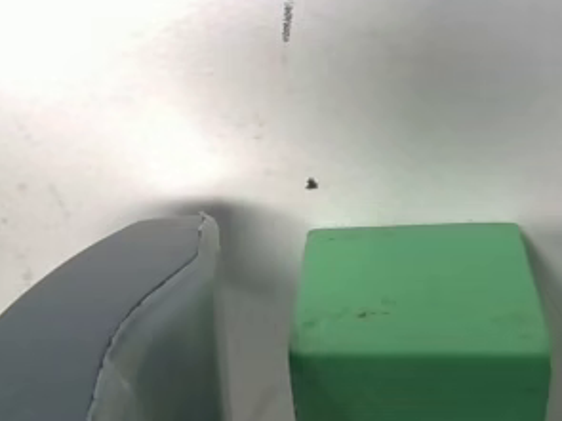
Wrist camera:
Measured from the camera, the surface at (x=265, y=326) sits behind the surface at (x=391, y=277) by 3.4 centimetres.
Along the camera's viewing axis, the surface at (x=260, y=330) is 16.6 centimetres out.
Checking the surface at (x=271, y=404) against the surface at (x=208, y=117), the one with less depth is the surface at (x=208, y=117).
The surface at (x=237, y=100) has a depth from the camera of 14.1 centimetres.
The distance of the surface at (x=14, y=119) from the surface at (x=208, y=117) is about 4.0 centimetres.
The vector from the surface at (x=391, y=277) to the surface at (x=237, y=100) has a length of 4.3 centimetres.
